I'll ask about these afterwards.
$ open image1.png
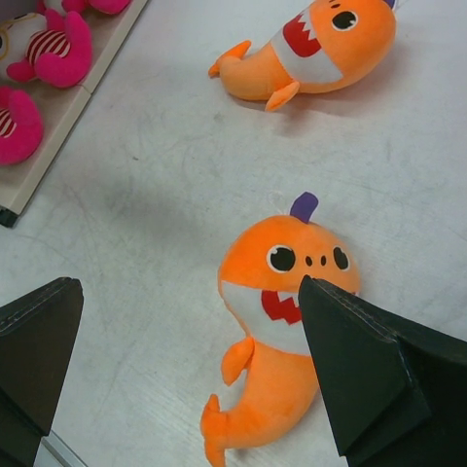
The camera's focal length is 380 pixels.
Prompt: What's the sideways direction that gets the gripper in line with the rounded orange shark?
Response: Right

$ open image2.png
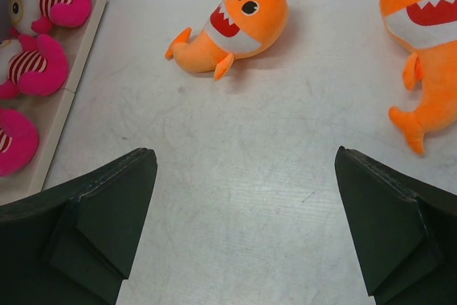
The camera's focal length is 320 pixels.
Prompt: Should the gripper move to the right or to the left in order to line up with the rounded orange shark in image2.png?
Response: Right

